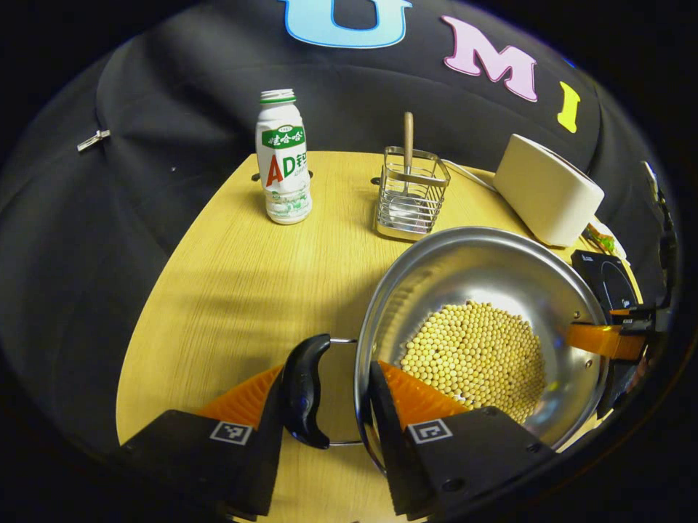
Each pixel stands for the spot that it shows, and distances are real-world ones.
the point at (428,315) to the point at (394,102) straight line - 58 cm.
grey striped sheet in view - Nope.
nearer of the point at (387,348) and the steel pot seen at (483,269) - The point at (387,348).
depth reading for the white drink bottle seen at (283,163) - 23 cm.
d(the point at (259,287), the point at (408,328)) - 16 cm.
